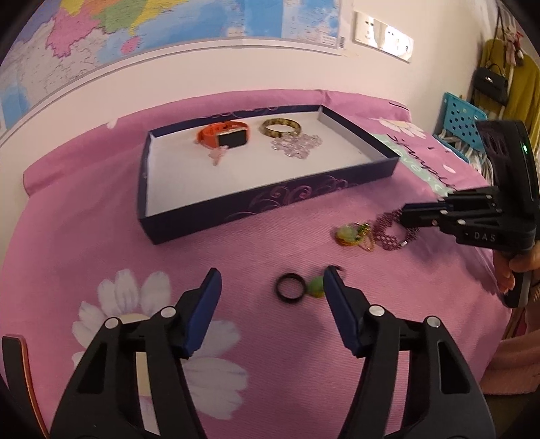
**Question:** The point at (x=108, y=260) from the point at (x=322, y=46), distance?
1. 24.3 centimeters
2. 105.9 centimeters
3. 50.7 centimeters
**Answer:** 3.

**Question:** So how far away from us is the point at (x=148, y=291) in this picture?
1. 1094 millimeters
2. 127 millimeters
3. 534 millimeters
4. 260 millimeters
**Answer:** 2.

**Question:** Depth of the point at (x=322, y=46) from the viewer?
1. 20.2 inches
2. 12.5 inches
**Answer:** 2.

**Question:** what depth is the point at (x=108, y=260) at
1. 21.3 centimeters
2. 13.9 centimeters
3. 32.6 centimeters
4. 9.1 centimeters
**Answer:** 2.

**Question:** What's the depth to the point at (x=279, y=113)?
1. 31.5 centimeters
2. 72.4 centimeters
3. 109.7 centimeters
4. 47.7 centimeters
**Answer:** 1.

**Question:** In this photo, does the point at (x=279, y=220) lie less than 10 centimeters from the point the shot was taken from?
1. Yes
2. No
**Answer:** 2.

